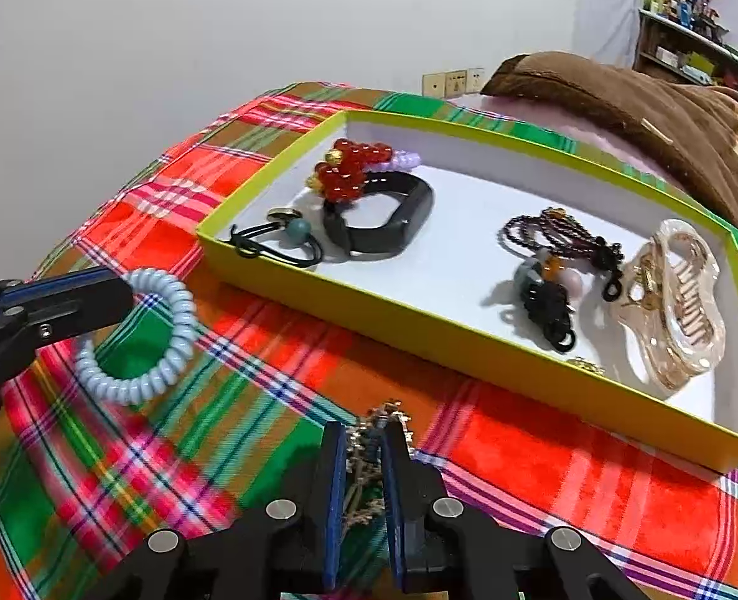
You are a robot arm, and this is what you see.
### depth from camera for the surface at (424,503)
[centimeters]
I'd estimate 7.7 centimeters.

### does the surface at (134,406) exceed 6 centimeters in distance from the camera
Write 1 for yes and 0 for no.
1

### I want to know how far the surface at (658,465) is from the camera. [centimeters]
Roughly 11.2 centimeters from the viewpoint.

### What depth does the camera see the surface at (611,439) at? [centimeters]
12.4 centimeters or so.

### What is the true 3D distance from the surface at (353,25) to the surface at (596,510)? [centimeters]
Just about 102.3 centimeters.

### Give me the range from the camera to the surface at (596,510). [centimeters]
10.7 centimeters or so.

